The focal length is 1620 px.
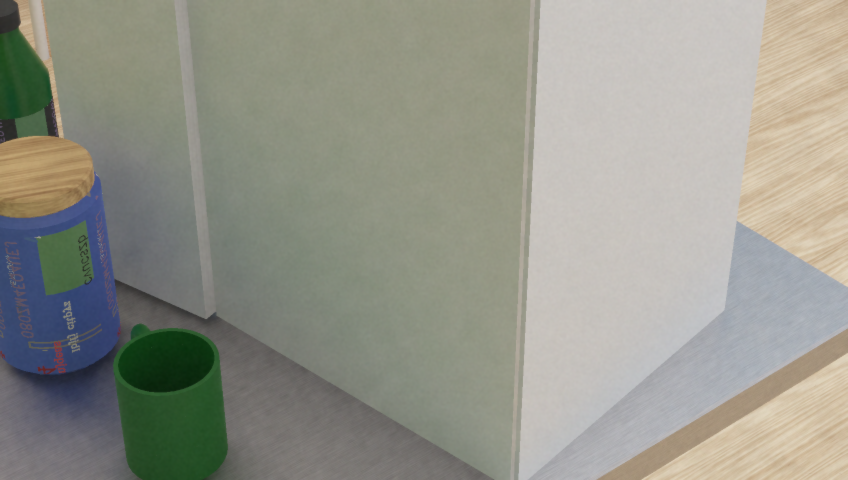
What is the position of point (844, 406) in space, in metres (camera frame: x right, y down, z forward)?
(0.527, 0.209, 2.033)

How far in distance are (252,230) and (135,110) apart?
0.112 metres

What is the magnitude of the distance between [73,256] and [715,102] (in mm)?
425

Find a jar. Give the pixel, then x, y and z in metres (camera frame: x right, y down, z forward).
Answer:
[54,258], at (-0.239, 0.012, 1.050)

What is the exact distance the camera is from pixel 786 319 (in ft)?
3.807

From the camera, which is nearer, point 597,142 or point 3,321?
point 597,142

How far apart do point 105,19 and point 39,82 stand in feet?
0.463

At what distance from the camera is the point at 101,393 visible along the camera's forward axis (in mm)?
1095

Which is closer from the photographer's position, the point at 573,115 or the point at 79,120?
the point at 573,115

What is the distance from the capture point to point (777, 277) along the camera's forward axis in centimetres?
120.1

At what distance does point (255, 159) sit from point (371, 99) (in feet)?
0.439

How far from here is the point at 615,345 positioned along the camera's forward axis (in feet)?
3.447

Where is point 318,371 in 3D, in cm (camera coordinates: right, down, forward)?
(-7.2, 9.0, 110.8)

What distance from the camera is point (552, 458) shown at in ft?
3.423

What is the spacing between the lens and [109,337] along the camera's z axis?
1117 mm

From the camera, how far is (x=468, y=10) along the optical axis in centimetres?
85.5

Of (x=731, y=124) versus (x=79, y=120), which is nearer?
(x=731, y=124)

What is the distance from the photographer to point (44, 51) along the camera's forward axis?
2.742m
